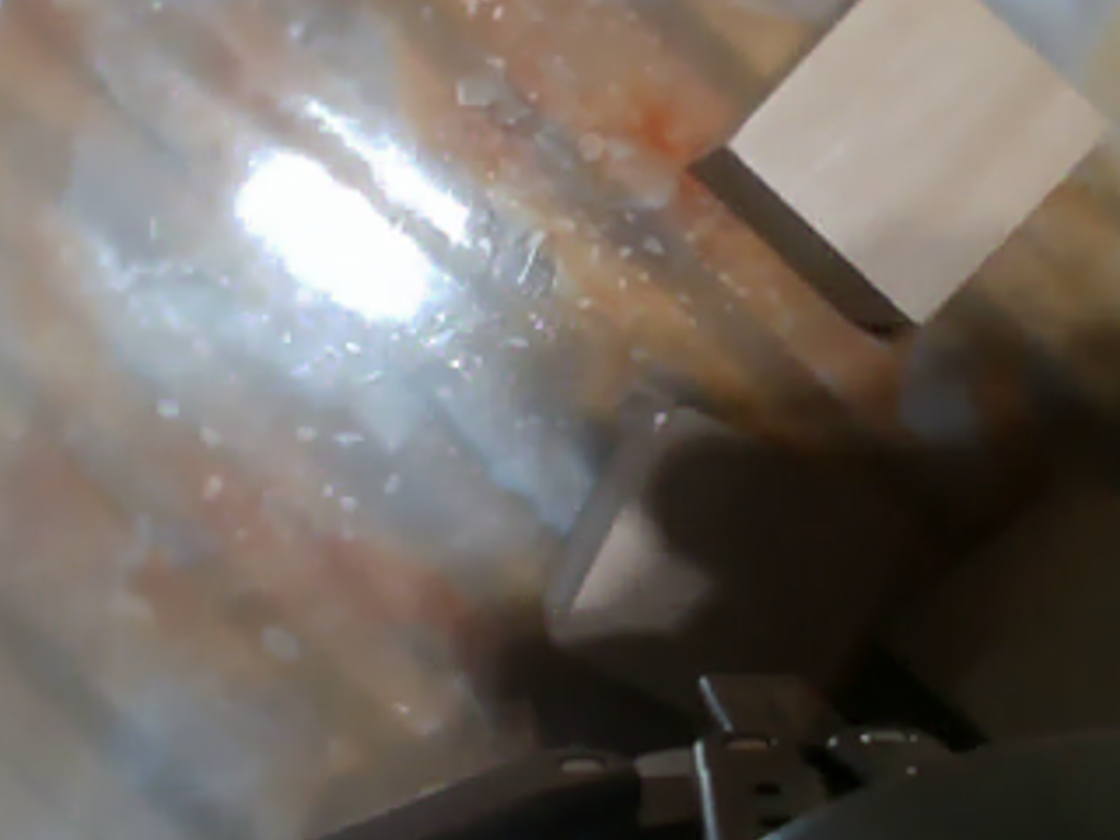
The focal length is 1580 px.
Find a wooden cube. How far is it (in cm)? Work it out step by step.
Position in the image: (918, 131)
Opposite edges: (808, 57), (999, 243)
Size in the image = sqrt((999 - 808)**2 + (243 - 57)**2) = 267 px
Physical size ~ 5.8 cm
Depth = focal length * physical size / size in the image = 1580 * 5.8 / 267 = 34.3 cm
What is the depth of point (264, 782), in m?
0.400
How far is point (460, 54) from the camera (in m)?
0.398
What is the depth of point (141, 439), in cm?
39.8
